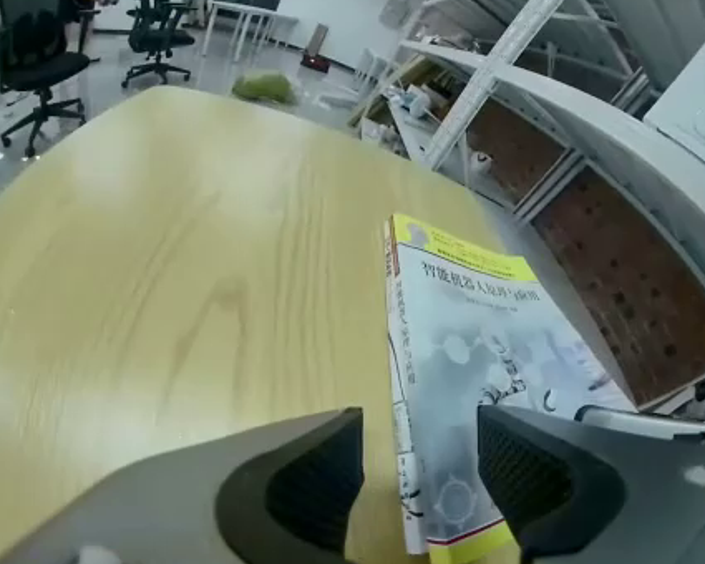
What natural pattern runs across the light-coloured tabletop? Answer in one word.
Woodgrain
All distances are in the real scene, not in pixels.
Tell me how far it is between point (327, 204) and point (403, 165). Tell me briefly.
Somewhere around 8.8 inches.
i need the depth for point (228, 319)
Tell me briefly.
Roughly 5.6 inches.
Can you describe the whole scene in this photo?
A gripper with two dark-tipped fingers reaches over a pale wooden tabletop, where a book with Chinese writing on its cover lies on the right. Behind the table are black office chairs and a white table on a shiny floor. White metal shelving stands along the right side.
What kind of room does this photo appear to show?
It appears to be an indoor office or lab-like workspace.
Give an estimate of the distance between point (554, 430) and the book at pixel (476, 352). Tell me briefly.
~4.7 inches
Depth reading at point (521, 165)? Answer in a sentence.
The depth is 43.0 inches.
